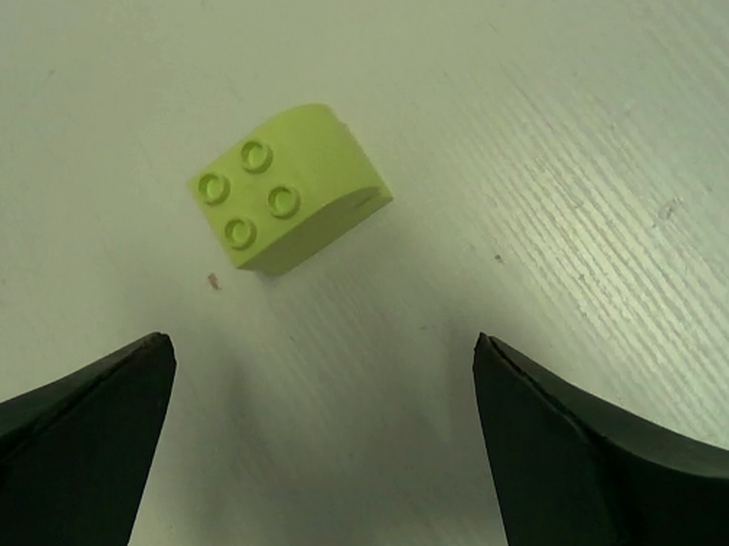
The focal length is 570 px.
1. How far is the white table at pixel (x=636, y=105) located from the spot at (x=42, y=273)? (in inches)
8.9 inches.
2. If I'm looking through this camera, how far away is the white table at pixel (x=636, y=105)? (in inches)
6.9 inches.
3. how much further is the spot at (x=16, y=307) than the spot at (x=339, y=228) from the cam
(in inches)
1.7 inches.
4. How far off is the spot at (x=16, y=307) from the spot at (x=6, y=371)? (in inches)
1.1 inches.
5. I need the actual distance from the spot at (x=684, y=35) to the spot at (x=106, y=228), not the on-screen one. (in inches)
8.3 inches.
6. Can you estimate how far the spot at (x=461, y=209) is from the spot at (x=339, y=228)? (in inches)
1.6 inches.
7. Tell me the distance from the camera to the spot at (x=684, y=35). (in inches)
6.8 inches.
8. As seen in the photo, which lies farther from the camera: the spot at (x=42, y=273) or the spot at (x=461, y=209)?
The spot at (x=42, y=273).
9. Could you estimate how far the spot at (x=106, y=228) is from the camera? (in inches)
8.7 inches.
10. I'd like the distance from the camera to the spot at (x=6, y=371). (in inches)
9.0 inches.
